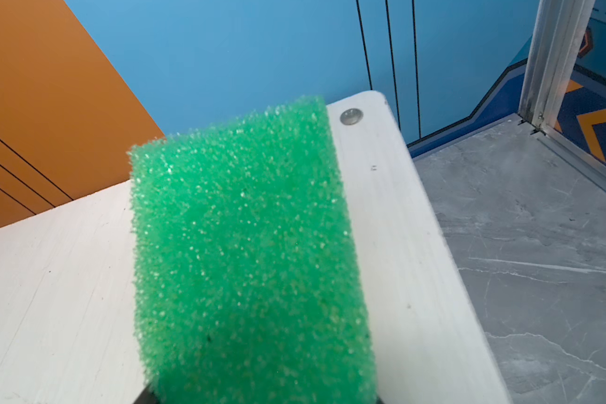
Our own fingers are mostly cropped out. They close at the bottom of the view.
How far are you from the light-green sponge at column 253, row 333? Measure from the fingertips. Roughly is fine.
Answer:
Approx. 2 centimeters.
